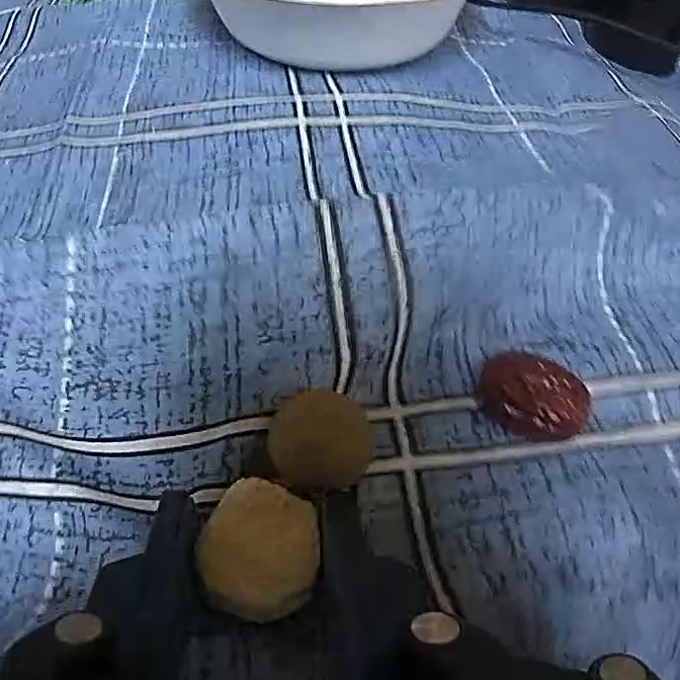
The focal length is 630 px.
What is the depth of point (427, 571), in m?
0.12
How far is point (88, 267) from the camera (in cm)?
17.0
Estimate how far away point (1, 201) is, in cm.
19.5
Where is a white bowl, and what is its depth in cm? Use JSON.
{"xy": [335, 20], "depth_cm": 20.8}
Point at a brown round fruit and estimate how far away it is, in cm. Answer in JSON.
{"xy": [322, 440], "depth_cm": 11.9}
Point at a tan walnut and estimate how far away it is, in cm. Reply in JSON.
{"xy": [259, 557], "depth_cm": 10.0}
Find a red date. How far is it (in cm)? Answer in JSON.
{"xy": [534, 395], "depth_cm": 13.1}
